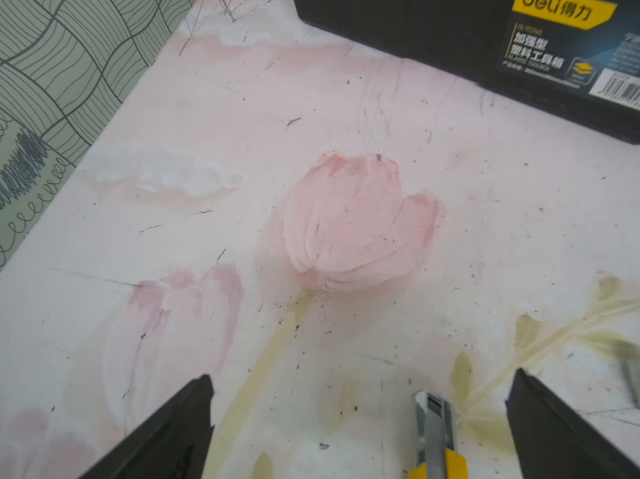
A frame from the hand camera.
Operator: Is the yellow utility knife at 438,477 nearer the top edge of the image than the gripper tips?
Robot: no
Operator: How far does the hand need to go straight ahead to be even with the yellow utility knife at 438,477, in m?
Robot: ~0.014m
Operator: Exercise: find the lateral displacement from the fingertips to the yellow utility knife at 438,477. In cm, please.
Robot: right: 3.4cm
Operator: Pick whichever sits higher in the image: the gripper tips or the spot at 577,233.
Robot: the spot at 577,233
